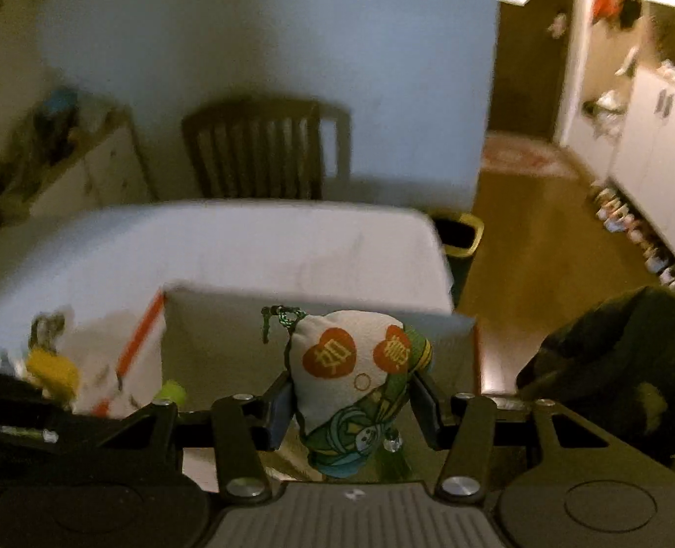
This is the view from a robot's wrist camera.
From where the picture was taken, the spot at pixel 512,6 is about 184 cm away.
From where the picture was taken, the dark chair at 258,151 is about 115 cm away.
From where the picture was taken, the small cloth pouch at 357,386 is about 11 cm away.
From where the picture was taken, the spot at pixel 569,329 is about 58 cm away.
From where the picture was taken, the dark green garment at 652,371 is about 37 cm away.
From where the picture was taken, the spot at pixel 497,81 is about 224 cm away.
